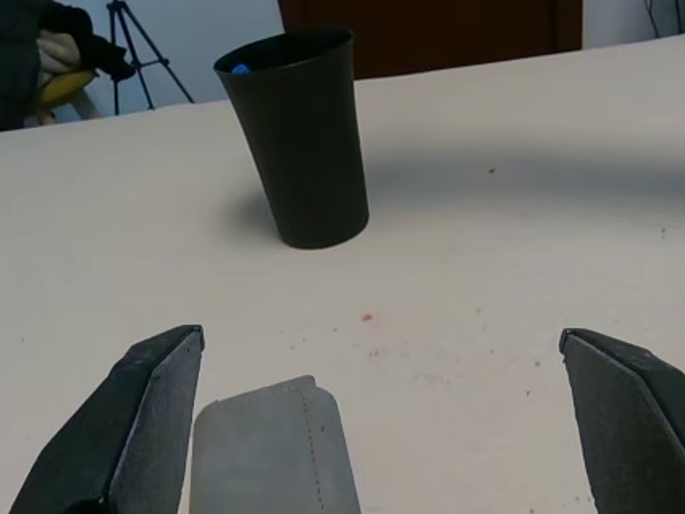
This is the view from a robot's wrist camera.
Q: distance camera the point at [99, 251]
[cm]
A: The depth is 45.3 cm.
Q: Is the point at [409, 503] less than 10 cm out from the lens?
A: No
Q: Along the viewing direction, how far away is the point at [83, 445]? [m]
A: The point at [83, 445] sits about 0.080 m away.
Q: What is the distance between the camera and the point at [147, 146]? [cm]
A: Roughly 63.8 cm from the viewpoint.
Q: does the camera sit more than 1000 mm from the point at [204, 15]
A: Yes
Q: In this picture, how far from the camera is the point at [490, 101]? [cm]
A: It's about 54.1 cm away.
